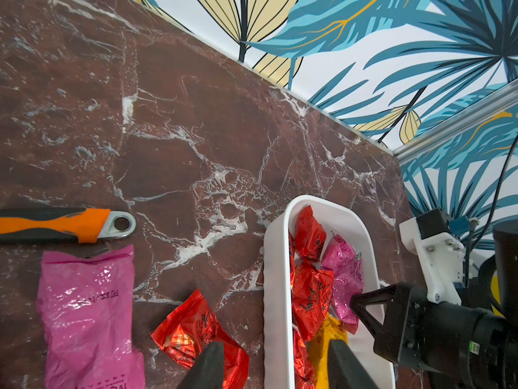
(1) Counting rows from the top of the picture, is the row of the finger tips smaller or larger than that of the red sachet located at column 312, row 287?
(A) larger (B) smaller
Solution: (A)
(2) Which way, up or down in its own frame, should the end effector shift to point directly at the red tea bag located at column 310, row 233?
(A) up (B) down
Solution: (B)
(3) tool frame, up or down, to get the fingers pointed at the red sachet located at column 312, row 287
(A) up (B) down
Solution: (B)
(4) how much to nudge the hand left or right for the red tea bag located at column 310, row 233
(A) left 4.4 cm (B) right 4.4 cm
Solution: (B)
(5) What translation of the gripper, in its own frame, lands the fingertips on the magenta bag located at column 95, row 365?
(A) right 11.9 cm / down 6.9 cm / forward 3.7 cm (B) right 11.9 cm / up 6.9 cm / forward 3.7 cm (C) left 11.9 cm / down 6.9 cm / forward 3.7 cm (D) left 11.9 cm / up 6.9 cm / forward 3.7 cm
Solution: (C)
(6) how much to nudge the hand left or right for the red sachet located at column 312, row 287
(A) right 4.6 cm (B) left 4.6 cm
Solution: (A)
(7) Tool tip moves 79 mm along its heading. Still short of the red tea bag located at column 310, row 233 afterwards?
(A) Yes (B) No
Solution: (A)
